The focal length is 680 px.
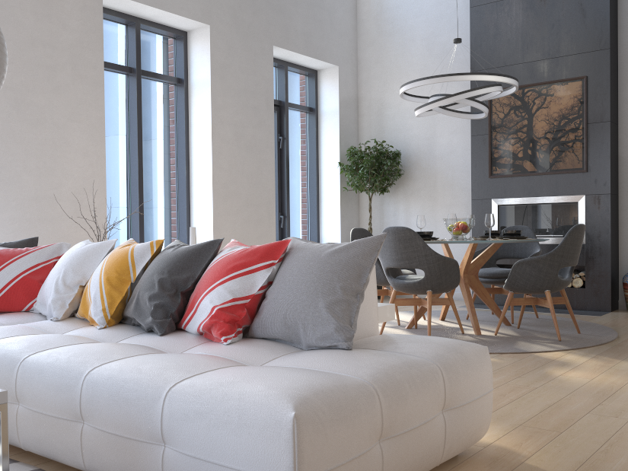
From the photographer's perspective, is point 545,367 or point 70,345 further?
point 545,367

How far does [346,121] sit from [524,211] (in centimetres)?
267

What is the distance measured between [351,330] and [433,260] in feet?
9.39

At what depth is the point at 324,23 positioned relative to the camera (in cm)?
855

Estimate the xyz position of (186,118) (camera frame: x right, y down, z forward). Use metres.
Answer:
(-1.35, -1.24, 7.13)

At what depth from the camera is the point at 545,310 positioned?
7.17 meters

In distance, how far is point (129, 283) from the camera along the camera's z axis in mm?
3136

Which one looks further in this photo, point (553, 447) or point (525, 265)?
point (525, 265)

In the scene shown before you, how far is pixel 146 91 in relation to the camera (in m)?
6.87

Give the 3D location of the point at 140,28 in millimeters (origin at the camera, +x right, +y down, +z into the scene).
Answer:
(-1717, -2047, 6665)

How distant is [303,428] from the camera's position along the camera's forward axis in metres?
1.70

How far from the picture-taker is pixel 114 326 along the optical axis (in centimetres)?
305

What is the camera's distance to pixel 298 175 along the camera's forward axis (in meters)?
8.86

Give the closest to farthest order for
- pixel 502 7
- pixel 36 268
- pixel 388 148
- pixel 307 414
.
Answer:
pixel 307 414 < pixel 36 268 < pixel 502 7 < pixel 388 148

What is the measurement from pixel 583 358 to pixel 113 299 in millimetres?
3101

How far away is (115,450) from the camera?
6.88 feet

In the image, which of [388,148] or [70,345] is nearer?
[70,345]

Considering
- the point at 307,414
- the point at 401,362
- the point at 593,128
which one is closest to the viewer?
the point at 307,414

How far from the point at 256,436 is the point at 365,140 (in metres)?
7.61

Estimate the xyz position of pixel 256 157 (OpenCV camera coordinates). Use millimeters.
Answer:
(-637, -863, 7514)

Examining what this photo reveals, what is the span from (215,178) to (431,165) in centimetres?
292

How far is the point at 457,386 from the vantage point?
2391 mm

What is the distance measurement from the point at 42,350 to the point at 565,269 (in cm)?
428
